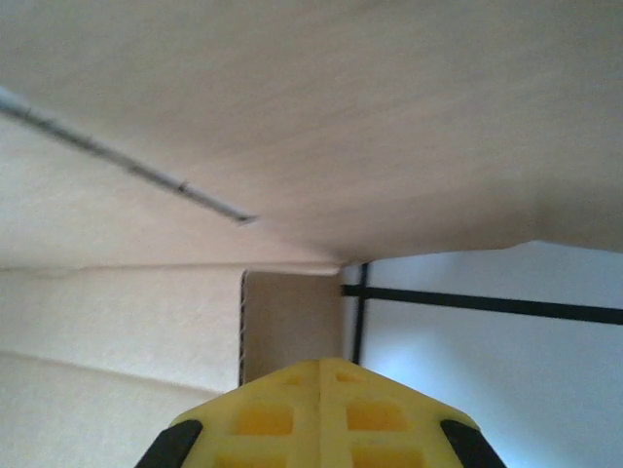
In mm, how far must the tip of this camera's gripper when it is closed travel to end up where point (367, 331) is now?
37

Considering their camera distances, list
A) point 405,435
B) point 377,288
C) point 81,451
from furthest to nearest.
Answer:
point 81,451
point 377,288
point 405,435

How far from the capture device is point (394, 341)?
0.398 ft

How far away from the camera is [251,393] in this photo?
0.07m

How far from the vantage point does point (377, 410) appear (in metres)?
0.07

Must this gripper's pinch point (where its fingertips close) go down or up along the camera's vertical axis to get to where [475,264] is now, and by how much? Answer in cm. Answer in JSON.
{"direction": "up", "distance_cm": 2.7}

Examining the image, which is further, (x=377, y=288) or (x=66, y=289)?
(x=66, y=289)

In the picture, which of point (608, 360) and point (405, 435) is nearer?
point (405, 435)

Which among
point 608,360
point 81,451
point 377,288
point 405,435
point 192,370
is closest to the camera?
point 405,435

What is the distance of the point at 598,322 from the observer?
9.6 cm

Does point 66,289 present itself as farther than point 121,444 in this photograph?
Yes

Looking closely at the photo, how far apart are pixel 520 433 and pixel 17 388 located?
275 mm

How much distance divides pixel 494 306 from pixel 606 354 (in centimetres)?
2.7

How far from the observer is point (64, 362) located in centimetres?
21.3

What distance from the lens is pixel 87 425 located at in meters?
0.19

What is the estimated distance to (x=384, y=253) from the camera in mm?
122

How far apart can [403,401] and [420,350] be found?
5.0 cm

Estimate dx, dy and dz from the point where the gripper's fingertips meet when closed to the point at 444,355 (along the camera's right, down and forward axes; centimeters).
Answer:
(3.7, 0.0, 2.0)

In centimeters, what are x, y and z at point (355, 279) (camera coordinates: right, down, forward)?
(1.5, 1.4, 13.2)

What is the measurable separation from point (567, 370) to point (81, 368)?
0.22 m

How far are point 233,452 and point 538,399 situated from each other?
0.08m

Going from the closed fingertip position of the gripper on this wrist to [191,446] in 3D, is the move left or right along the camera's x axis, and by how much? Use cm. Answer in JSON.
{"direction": "left", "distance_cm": 2.0}

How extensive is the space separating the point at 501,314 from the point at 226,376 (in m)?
0.10

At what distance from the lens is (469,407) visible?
10.7cm

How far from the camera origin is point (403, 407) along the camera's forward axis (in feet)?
0.22

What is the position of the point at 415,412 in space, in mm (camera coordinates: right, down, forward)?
(18, 30, 65)

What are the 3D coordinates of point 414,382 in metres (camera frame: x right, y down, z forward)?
(0.031, 0.044, 0.116)
